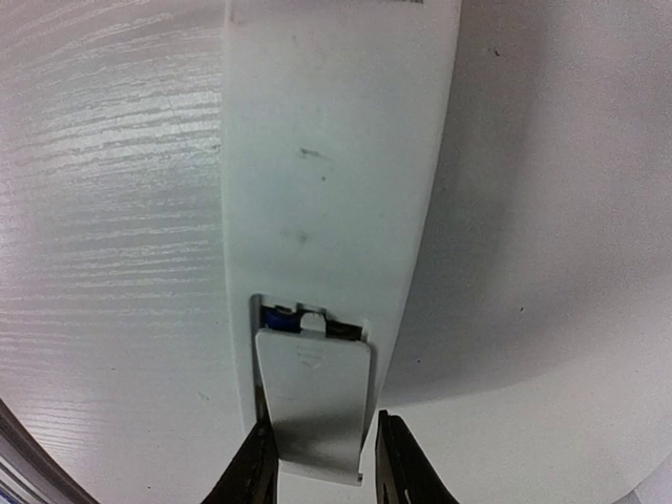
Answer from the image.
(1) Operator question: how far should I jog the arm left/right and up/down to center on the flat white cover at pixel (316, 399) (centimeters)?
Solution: Left 0.2 centimeters, then up 1.9 centimeters.
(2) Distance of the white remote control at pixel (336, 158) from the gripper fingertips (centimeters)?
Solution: 7.6 centimeters.
